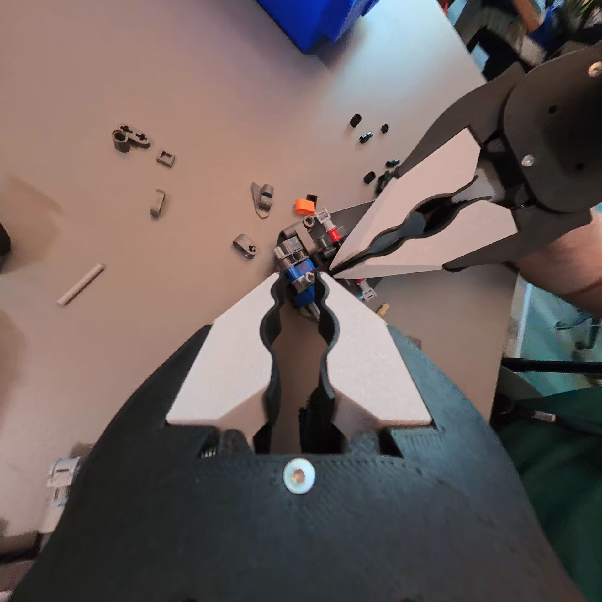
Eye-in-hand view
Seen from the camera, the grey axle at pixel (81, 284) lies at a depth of 0.117 metres.
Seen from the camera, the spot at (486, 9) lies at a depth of 1.151 metres.
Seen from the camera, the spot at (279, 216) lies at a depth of 0.179 metres.
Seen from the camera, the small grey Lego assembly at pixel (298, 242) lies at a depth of 0.157 metres.
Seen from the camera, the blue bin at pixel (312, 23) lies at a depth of 0.192 metres.
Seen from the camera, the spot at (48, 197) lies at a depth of 0.120 metres.
